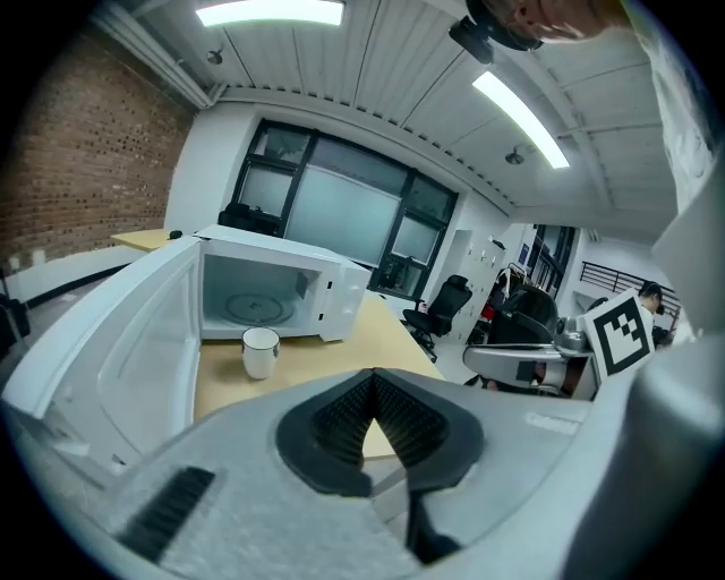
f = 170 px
Need depth of the point at column 423, row 159 from the camera. Report lengths in m. Tell me briefly. Depth: 2.252m.
Estimate, in the real 3D scene, the distance from the cup near column 258, row 352 to the microwave near column 273, row 298. Report lengths in m. Tell me briefly. Roughly 0.332m.
More than 0.4m between the camera and the cup near column 258, row 352? Reply YES or NO. NO
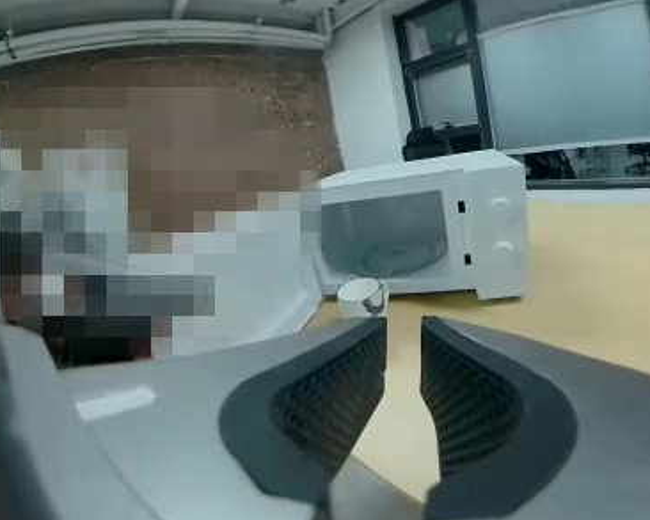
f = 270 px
Need depth of the cup near column 363, row 297 from the camera. Report lengths in m. Tell me briefly. Depth: 0.473m.
Estimate, in the real 3D scene, the distance from the cup near column 363, row 297 to the point at column 473, row 142. Report lengths in m. Tell me briefly. Roughly 2.621m.
More than 0.3m between the camera and the point at column 569, row 242? Reply YES or NO. YES
